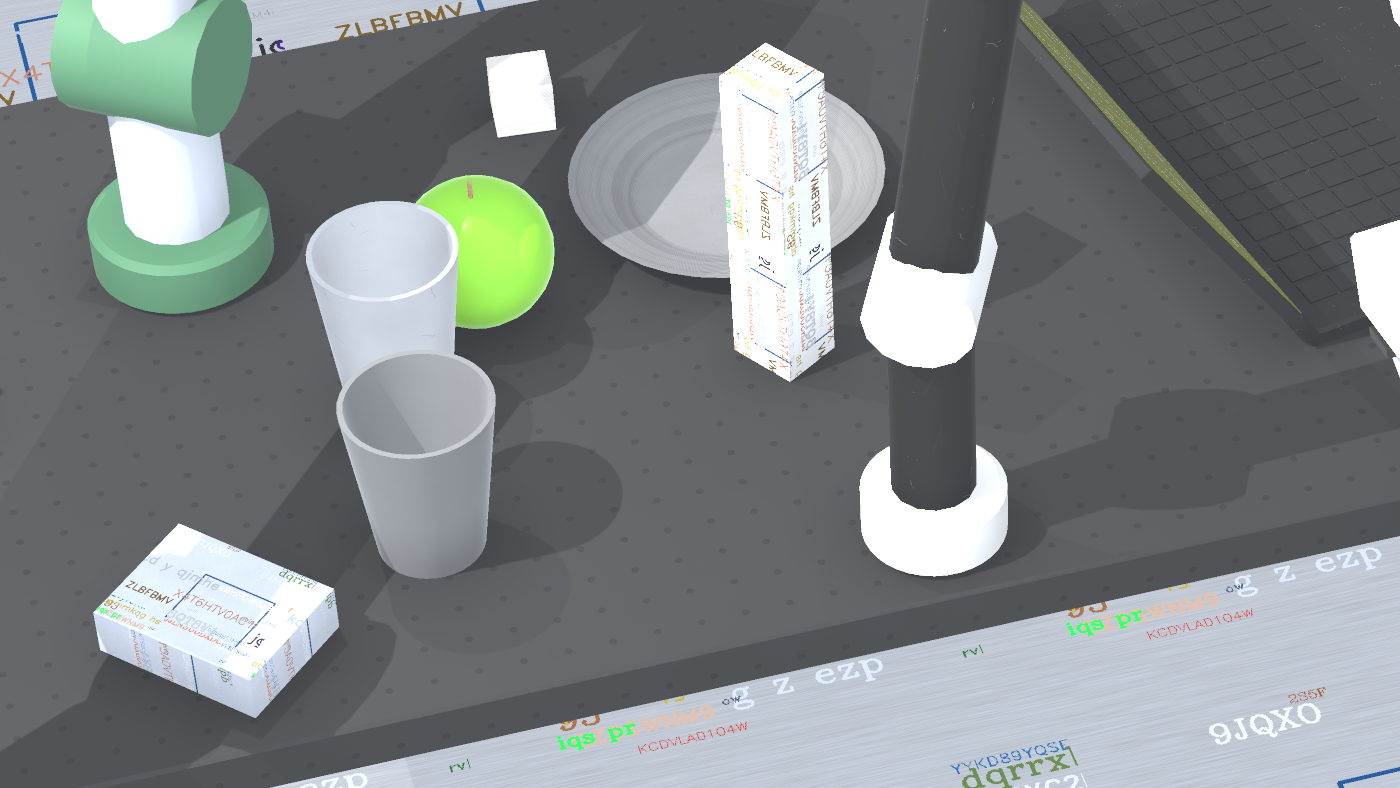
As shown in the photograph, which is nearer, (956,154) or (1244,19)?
(956,154)

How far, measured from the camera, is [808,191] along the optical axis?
2.522m

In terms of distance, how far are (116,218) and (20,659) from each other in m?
0.301

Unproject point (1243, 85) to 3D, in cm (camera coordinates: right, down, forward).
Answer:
(30.3, -17.2, 273.5)

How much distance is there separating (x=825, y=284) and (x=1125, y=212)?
202 millimetres

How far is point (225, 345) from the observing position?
2636 millimetres

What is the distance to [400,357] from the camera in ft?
8.138

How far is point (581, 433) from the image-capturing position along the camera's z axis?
101.26 inches

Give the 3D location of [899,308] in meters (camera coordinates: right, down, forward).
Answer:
(0.096, -0.041, 2.366)

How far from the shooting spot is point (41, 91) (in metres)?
4.124

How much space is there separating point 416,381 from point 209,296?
203 mm

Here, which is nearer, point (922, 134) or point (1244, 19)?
point (922, 134)

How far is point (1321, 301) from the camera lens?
2602 millimetres

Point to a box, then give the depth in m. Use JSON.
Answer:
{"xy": [777, 210], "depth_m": 2.514}

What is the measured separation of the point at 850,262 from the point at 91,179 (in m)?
0.432

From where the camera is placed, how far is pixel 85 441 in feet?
8.483

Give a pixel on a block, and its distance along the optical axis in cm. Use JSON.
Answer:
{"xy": [521, 93], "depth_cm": 273.3}

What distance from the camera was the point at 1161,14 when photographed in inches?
109.64

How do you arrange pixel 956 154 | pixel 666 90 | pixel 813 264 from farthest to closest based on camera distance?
pixel 666 90
pixel 813 264
pixel 956 154
